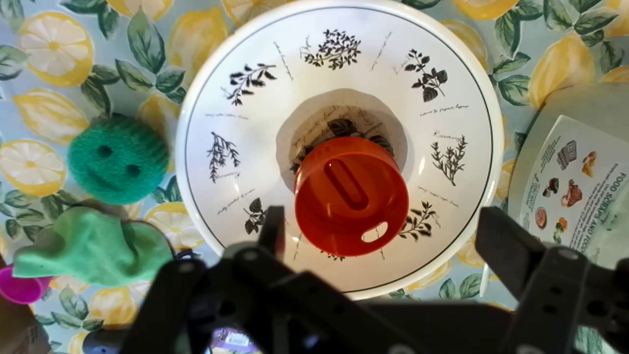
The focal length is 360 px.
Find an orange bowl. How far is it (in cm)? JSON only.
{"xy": [351, 196], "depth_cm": 43.0}
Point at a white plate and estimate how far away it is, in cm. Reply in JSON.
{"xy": [266, 137], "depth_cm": 41.1}
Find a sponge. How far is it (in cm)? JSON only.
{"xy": [118, 159], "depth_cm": 39.3}
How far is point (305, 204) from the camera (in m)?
0.40
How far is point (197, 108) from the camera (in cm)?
34.6
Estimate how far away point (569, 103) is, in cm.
36.7
